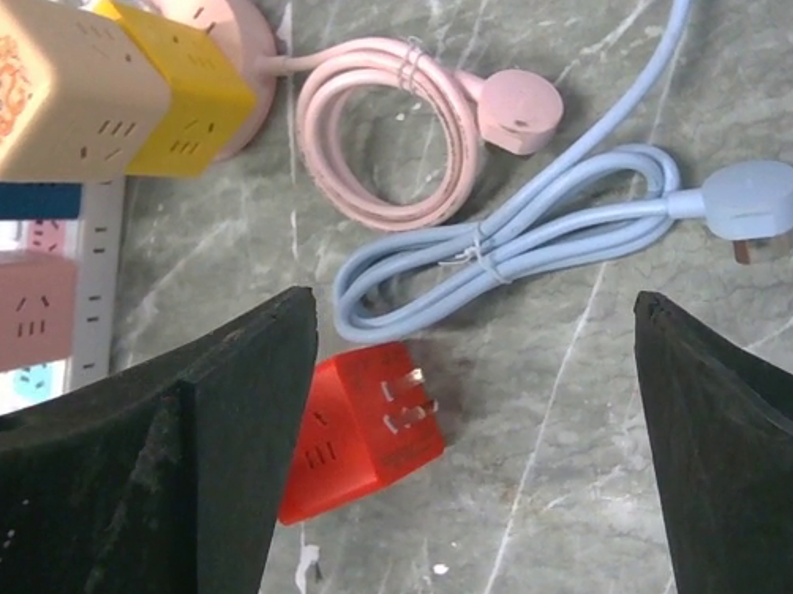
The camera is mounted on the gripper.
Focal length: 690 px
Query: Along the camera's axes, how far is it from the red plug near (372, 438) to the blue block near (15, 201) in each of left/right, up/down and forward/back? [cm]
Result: left: 20.5 cm, up: 10.3 cm, forward: 7.1 cm
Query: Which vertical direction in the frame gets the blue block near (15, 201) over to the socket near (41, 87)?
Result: up
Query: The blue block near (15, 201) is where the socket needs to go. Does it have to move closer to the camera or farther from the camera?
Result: farther
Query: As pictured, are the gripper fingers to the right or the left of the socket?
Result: right
